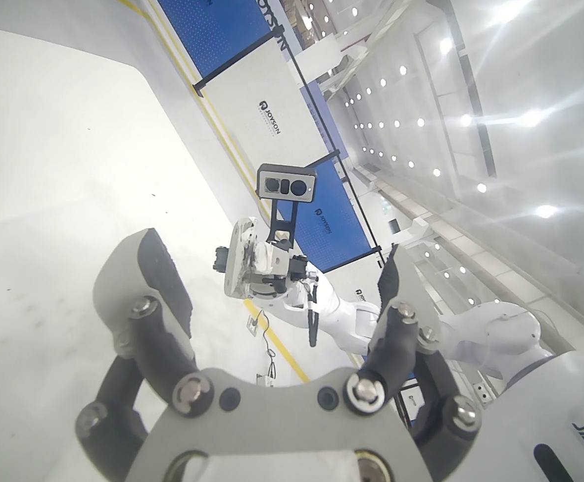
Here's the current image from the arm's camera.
Q1. Need depth of the spot at (135, 43) from the camera. Reply in plain English.
A1. About 1.81 m.

Q2. Checking: how far is the spot at (115, 197) from the spot at (182, 103)? Reply in plain English.
A2. Approximately 2.42 m.

Q3. Next: the spot at (257, 92) or the spot at (115, 197), which is closer to the camera? Reply in plain English.
A3. Pretty sure it's the spot at (115, 197).

